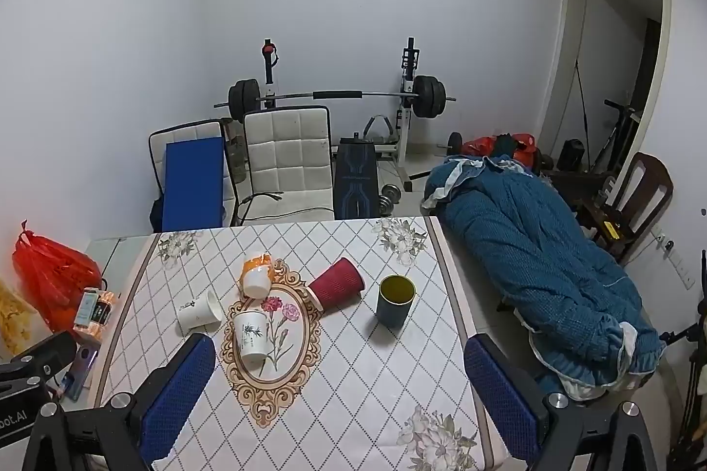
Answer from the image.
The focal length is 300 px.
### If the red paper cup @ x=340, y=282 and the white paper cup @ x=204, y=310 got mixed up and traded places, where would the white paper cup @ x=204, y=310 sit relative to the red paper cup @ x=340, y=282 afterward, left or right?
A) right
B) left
A)

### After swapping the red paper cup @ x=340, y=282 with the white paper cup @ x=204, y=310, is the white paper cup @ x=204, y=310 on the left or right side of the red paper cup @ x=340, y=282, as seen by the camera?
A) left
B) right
B)

